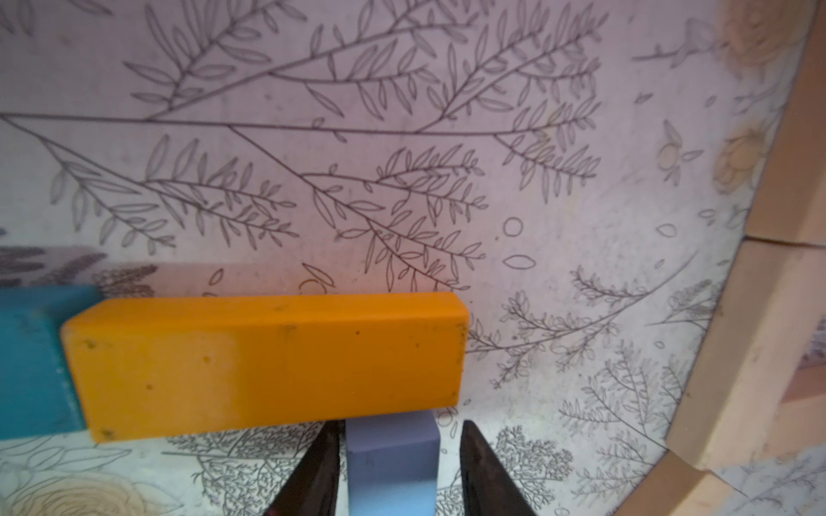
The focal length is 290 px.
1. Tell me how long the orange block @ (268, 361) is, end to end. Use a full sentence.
Judging from the image, the orange block @ (268, 361) is about 3.5 in long.
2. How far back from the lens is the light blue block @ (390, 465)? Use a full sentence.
From where the picture was taken, the light blue block @ (390, 465) is about 3.0 in away.
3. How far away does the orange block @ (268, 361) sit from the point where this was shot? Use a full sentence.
The image puts the orange block @ (268, 361) at a depth of 2.7 in.
